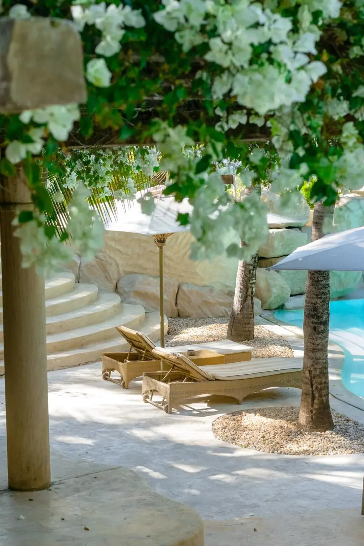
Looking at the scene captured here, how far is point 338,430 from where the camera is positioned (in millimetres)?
8310

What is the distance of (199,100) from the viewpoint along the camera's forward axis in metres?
2.60

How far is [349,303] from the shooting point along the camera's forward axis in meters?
18.7

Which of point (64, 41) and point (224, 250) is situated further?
point (224, 250)

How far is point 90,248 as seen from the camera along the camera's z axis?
212 cm

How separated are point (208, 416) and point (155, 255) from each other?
24.1ft

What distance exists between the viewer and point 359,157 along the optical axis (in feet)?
7.57

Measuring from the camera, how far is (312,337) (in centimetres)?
816

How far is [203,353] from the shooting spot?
1103 cm

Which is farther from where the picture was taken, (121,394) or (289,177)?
(121,394)

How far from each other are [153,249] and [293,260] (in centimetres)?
879

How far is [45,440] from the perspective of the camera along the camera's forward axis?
16.8 ft

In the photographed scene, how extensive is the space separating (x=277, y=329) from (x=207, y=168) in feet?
40.3

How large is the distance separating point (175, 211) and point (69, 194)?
334 centimetres

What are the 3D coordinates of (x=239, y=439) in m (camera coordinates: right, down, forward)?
(0.63, 1.83, 8.07)

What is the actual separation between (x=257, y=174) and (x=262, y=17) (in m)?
1.22

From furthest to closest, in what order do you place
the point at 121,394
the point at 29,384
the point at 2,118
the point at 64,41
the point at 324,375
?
the point at 121,394 > the point at 324,375 > the point at 29,384 > the point at 2,118 > the point at 64,41

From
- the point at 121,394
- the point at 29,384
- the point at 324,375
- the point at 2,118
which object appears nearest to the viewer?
the point at 2,118

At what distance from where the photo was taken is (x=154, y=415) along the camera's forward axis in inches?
351

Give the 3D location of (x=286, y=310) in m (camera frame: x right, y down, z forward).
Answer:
(2.43, 0.87, 17.15)

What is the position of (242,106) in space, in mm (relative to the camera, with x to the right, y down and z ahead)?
(214, -590, 2610)

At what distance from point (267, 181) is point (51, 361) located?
25.7ft
